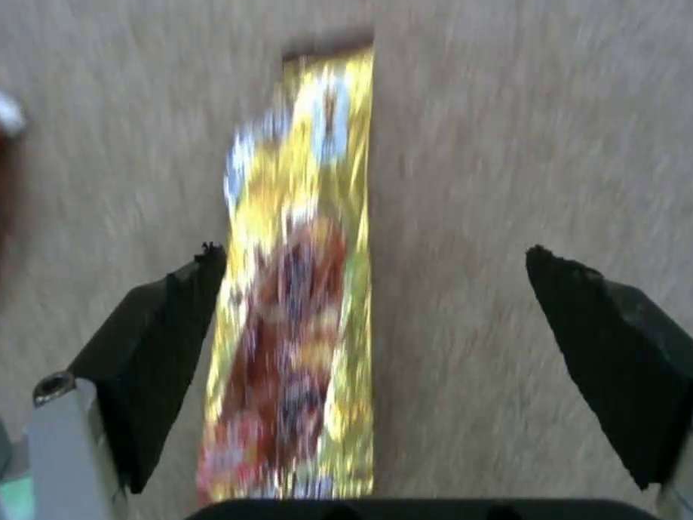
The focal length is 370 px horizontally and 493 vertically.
In camera coordinates, pixel (247,34) has a depth of 20.4 cm.
In camera coordinates, pixel (419,413) has a depth of 16.3 cm.
Looking through the camera, pixel (629,401) is about 8.1 cm away.
Comparing pixel (218,105) with pixel (295,406), the nearer to the camera is pixel (295,406).
The distance from the camera to pixel (389,483) is 15.6 cm.
The estimated distance from pixel (389,483) to pixel (247,34) is 18.8 cm.
